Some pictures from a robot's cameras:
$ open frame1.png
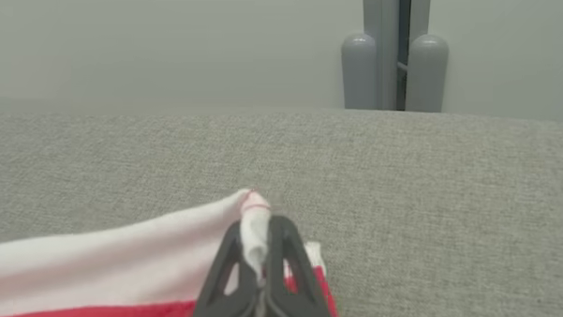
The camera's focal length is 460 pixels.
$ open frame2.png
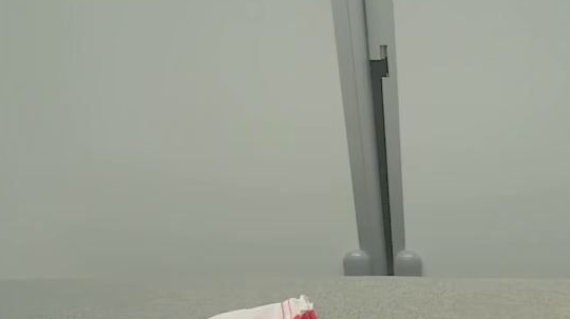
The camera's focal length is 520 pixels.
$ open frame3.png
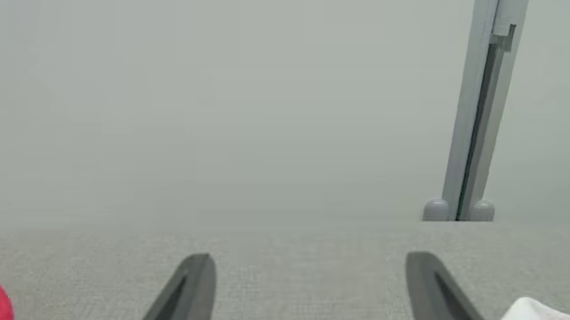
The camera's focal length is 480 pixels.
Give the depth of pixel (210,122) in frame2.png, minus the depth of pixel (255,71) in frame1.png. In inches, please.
5.5 in

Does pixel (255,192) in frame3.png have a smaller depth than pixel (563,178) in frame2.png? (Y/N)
N

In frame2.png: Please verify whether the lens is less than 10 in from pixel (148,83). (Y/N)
N

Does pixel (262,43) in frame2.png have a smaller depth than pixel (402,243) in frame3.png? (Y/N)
N

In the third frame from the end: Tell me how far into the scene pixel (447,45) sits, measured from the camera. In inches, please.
Around 20.0 in

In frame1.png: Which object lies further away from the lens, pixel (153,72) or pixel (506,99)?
Pixel (153,72)

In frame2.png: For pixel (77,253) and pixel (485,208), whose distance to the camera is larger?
Pixel (77,253)

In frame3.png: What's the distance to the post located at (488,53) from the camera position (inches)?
Around 27.5 in

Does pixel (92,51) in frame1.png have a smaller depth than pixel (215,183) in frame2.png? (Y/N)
Y

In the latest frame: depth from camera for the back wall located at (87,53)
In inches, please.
Around 27.7 in

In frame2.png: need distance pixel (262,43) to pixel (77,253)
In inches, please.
Around 18.4 in

